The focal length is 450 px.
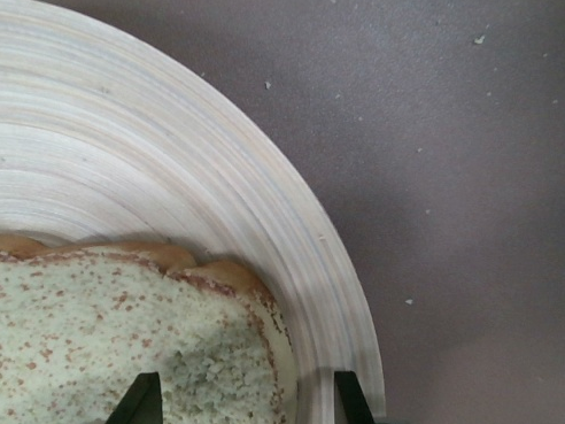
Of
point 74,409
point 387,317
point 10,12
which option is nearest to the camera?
point 10,12

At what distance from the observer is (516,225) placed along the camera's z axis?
0.576 feet

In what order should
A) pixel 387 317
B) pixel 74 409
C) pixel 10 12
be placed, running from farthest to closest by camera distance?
pixel 387 317 > pixel 74 409 > pixel 10 12

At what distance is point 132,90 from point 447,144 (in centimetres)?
11.7

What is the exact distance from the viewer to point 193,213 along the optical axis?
6.18 inches

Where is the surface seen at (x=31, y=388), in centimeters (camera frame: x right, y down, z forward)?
(-9.4, 6.7, 16.2)

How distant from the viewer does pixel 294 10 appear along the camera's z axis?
17.1cm

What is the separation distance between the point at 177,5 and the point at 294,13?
4.5 cm

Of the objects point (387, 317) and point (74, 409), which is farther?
point (387, 317)

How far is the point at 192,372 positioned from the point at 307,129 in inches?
3.93

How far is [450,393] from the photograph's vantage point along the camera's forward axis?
18.6cm

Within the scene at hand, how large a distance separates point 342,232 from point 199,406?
0.085 meters

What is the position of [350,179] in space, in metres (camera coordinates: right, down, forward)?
(0.027, -0.013, 0.177)

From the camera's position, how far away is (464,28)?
16.8 cm

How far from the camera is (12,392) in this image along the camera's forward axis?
0.536 ft

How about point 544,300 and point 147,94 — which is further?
point 544,300

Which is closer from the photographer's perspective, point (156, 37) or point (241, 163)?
point (241, 163)

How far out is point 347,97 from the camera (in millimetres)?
173

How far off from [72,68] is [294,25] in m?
0.081

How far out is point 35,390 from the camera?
6.37 inches

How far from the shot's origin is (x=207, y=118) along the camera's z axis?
5.62 inches

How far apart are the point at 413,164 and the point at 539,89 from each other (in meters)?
0.053

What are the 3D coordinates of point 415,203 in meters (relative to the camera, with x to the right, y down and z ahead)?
(0.052, -0.003, 0.177)
